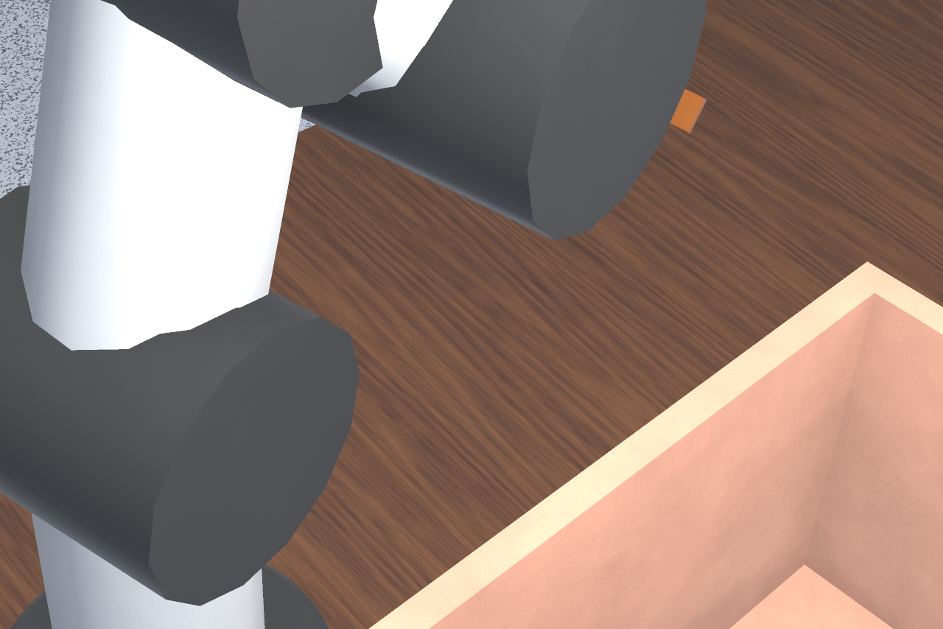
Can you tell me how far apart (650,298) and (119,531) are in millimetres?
450

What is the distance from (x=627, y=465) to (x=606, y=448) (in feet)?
0.79

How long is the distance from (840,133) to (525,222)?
1.776 ft

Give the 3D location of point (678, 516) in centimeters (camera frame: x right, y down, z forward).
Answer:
(7.9, 7.7, 70.0)

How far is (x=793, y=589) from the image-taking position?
2.716 feet

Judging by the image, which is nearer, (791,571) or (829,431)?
(829,431)

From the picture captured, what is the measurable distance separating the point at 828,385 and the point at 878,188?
33.6 cm

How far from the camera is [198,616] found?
66.4 cm

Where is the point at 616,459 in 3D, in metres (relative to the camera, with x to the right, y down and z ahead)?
(0.051, 0.051, 0.654)

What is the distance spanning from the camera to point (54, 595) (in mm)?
669

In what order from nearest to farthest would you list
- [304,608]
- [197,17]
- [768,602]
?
[197,17] → [304,608] → [768,602]

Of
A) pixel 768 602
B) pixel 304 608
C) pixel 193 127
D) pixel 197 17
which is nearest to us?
pixel 197 17

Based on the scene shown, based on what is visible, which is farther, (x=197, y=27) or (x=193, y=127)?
(x=193, y=127)

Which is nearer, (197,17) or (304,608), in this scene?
(197,17)

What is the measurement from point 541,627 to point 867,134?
1.717 ft

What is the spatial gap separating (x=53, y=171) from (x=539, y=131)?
0.15 meters

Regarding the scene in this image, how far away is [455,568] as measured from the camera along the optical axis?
614mm

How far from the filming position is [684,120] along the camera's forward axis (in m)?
0.79

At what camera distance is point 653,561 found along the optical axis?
0.70 m

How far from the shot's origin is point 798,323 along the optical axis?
27.97 inches

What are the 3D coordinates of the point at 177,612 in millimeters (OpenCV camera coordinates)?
(-105, 106, 656)

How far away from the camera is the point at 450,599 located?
0.60 metres

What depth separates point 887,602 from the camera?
0.81 meters
